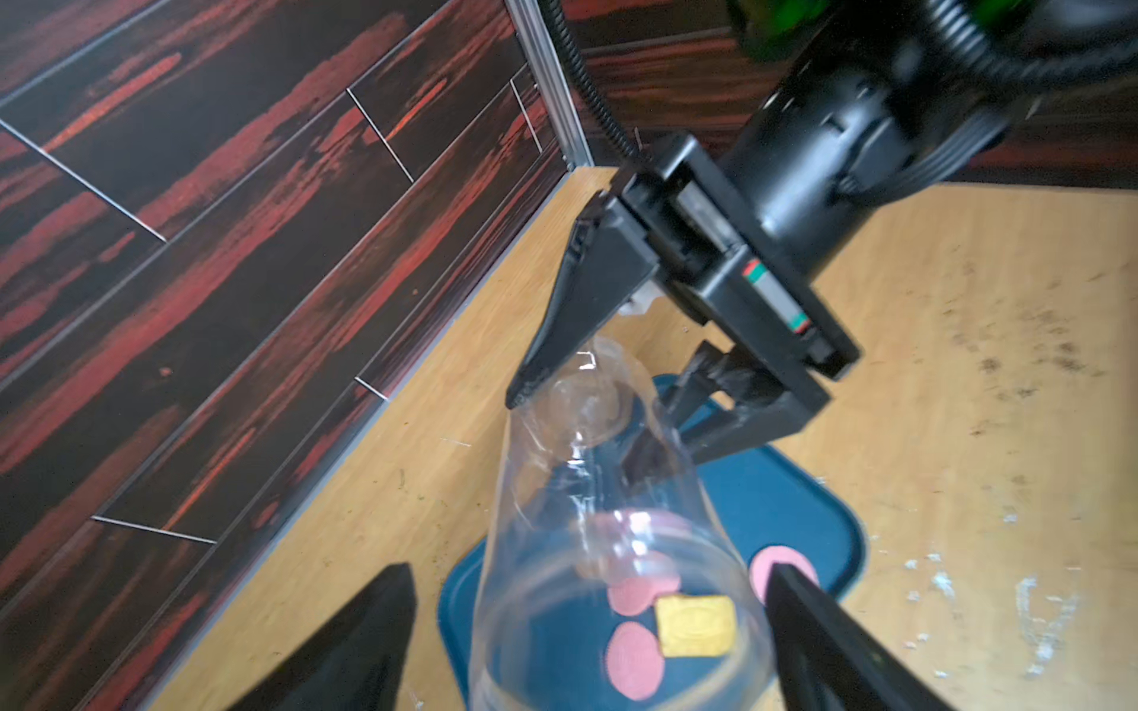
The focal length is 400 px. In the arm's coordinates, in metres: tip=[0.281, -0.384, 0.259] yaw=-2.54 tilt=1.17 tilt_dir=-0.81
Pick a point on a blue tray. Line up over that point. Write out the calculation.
Blue tray: at (776, 507)
Going straight down, the gripper lands at: (704, 660)
Gap right in the picture ≈ 0.071 m
Gap up in the picture ≈ 0.088 m
Picture right, in the arm's axes = (cos(yaw), sin(yaw)) = (cos(-2.54), sin(-2.54)) = (-0.824, -0.566)
Picture up, in the arm's axes = (-sin(yaw), cos(yaw)) = (0.566, -0.824)
Move = gap right · picture right + gap up · picture up = 0.071 · (-0.824, -0.566) + 0.088 · (0.566, -0.824) = (-0.009, -0.113) m
Goal = tip + move = (0.281, -0.384) + (-0.009, -0.113) = (0.272, -0.497) m
Length of the move = √((-0.009)² + (-0.113)²) = 0.113 m
Lined up already (within 0.02 m)? 0.113 ≥ 0.02, so no
